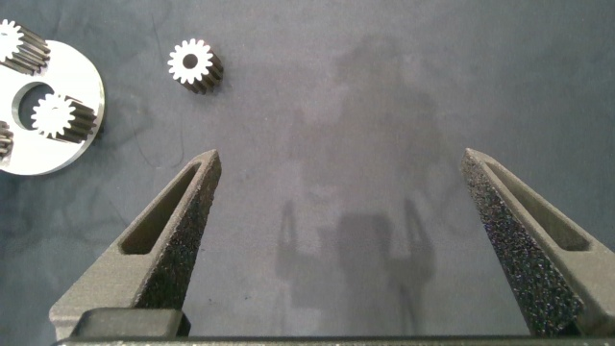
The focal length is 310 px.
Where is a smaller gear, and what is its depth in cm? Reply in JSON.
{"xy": [62, 118], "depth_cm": 27.7}
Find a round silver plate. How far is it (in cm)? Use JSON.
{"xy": [41, 155], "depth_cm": 30.0}
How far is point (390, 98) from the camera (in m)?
0.281
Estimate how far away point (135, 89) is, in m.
0.308
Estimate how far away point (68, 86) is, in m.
0.305
